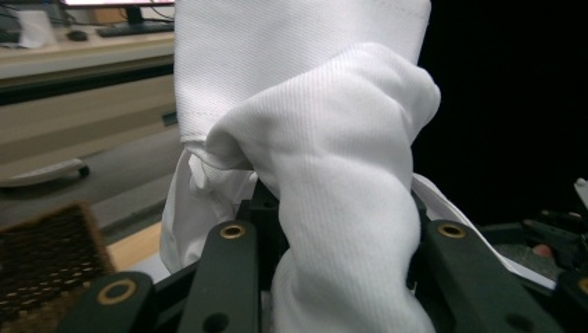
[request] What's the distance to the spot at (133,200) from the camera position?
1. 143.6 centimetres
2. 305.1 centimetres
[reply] 1.
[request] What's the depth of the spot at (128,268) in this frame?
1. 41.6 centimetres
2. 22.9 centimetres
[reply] 1.
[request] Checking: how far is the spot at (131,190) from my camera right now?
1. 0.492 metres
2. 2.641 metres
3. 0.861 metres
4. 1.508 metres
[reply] 4.
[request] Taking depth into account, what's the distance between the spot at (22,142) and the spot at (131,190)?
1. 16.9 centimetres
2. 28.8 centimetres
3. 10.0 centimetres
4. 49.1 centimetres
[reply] 4.
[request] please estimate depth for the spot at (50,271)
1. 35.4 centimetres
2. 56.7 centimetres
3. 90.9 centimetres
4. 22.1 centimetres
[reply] 1.
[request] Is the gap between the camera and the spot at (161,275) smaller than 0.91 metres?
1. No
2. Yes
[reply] 2.
